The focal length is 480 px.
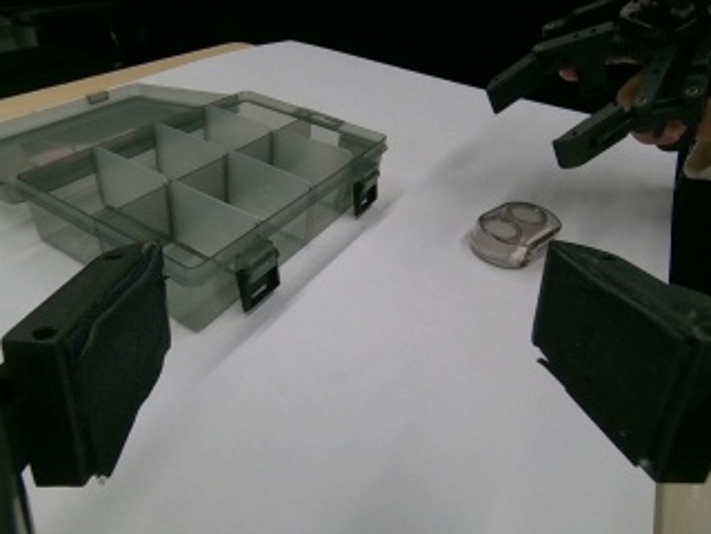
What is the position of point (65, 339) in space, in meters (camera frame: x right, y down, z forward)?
(-0.040, 0.010, 0.063)

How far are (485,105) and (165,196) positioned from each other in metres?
0.43

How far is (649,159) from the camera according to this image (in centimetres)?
50.2

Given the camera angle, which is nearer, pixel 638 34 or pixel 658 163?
pixel 638 34

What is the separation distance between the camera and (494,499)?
18.5 centimetres

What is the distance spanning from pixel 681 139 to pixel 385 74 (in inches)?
14.71

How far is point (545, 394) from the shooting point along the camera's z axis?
23.0 cm

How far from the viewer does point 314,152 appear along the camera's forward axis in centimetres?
32.0

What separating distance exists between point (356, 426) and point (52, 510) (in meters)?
0.11

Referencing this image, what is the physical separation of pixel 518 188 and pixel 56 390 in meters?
0.39

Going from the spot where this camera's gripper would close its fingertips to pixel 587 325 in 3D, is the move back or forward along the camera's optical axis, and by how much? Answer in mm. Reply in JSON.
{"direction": "back", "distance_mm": 25}

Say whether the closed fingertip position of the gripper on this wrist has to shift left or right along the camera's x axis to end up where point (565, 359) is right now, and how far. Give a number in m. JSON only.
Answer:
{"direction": "right", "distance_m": 0.037}

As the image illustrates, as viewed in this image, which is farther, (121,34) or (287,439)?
(121,34)

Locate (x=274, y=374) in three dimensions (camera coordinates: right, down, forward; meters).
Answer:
(-0.037, 0.048, 0.215)

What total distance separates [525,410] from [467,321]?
0.06m

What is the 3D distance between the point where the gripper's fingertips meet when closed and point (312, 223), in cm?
18.4

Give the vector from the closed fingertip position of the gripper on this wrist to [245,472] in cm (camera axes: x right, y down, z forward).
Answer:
(-4.3, 7.5, 6.5)

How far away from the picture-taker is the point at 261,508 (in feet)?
0.55

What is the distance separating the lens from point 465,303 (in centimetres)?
27.5

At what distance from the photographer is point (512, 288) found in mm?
293

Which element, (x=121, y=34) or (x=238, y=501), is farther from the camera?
(x=121, y=34)

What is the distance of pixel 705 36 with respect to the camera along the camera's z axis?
28.0 centimetres

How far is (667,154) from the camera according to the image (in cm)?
52.1

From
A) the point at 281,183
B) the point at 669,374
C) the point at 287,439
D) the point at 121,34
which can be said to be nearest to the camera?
the point at 669,374

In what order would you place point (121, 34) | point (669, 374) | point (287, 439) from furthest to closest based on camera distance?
point (121, 34) > point (287, 439) > point (669, 374)

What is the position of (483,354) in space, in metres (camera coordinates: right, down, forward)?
(0.063, 0.044, 0.245)

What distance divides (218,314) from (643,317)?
19.7 centimetres
